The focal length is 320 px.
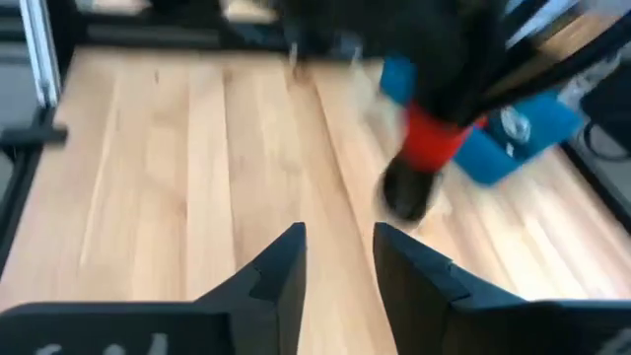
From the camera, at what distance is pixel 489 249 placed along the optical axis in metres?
0.379

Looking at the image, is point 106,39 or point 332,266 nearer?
point 332,266

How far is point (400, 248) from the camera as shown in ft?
0.273

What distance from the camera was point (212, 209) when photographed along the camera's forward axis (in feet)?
1.120

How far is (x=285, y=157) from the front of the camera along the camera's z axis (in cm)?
40.1

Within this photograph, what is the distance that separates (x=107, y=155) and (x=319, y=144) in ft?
0.816

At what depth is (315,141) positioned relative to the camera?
0.426 m

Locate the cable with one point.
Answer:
(425, 148)

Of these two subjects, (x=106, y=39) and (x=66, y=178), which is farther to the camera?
(x=106, y=39)

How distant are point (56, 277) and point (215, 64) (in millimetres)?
333

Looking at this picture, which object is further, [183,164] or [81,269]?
[183,164]

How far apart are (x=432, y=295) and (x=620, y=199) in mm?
567

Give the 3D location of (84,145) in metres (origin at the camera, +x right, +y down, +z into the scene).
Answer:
(-0.257, -0.038, 0.355)

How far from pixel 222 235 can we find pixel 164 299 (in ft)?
0.254

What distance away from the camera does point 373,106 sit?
19.28 inches

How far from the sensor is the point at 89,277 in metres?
0.281

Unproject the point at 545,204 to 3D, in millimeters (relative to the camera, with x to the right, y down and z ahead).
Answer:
(323, 35, 440)

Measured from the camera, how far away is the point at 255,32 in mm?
507
